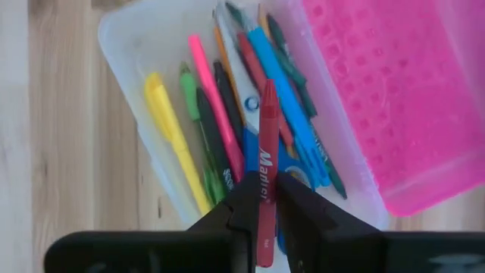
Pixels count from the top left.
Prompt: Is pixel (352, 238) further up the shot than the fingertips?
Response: No.

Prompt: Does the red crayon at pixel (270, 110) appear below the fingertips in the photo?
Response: No.

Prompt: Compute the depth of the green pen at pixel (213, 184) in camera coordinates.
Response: Around 18.7 cm.

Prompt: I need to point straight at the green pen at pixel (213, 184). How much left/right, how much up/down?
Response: Roughly 3.3 cm to the left and 4.3 cm down.

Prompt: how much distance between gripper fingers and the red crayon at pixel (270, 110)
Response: roughly 3.3 cm

